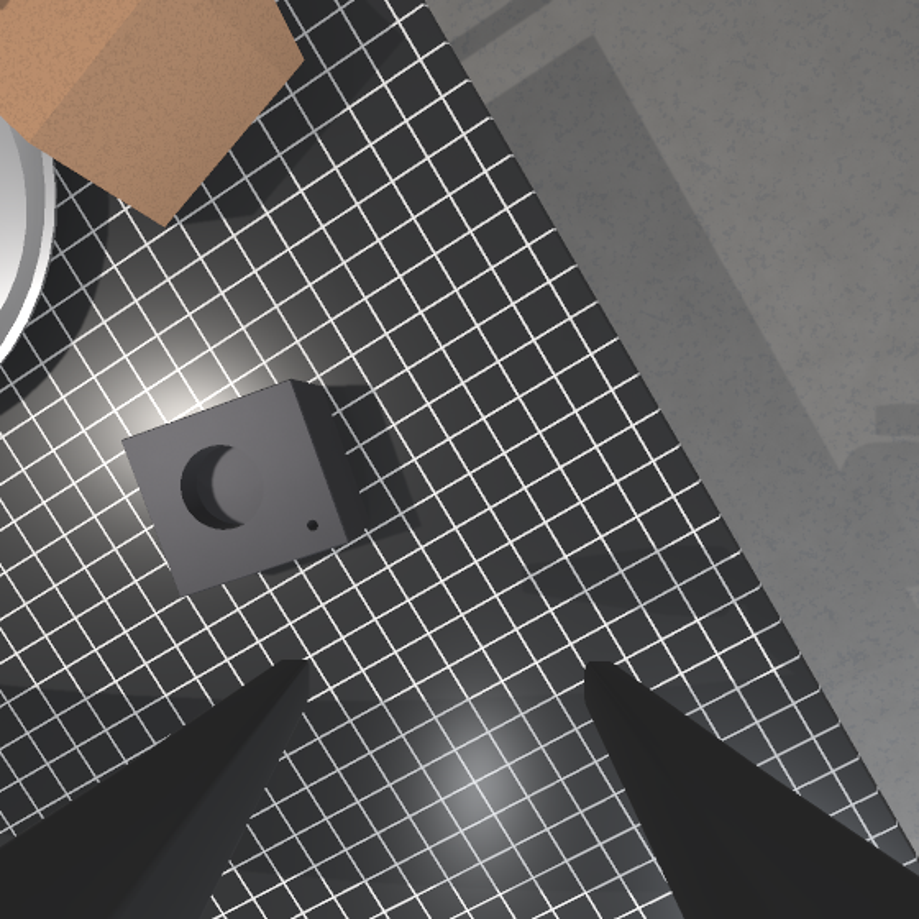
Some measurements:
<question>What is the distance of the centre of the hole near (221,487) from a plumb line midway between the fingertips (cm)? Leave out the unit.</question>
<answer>10</answer>
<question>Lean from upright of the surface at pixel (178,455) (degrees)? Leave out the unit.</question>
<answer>89</answer>
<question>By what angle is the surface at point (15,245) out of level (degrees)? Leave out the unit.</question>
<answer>2</answer>
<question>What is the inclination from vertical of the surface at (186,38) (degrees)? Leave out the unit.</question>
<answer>0</answer>
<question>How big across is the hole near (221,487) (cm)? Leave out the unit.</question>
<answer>3</answer>
